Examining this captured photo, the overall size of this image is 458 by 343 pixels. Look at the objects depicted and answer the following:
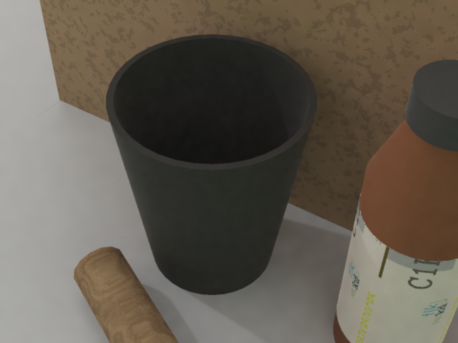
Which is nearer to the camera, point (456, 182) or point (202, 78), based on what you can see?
point (456, 182)

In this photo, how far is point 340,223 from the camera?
369 millimetres

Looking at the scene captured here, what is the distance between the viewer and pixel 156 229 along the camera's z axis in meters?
0.31

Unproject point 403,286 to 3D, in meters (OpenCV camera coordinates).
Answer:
(0.063, 0.042, 0.262)

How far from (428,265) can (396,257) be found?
0.01m

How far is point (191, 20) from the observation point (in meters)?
0.34

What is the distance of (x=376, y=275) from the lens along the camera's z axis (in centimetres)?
26.7

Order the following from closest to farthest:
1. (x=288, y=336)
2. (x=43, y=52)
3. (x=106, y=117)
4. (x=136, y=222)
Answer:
(x=288, y=336) → (x=136, y=222) → (x=106, y=117) → (x=43, y=52)

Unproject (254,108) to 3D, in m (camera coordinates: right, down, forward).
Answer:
(0.012, -0.029, 0.335)

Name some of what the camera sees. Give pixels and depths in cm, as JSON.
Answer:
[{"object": "cup", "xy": [211, 124], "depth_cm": 34.7}]

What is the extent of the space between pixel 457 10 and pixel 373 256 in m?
0.09

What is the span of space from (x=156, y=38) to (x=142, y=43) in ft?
0.04

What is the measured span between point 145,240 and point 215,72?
3.68 inches

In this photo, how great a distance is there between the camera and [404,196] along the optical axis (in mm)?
239

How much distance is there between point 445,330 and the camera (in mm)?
295

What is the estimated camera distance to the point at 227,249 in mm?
307

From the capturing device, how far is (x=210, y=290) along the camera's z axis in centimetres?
33.6

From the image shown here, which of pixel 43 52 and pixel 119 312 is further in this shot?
pixel 43 52
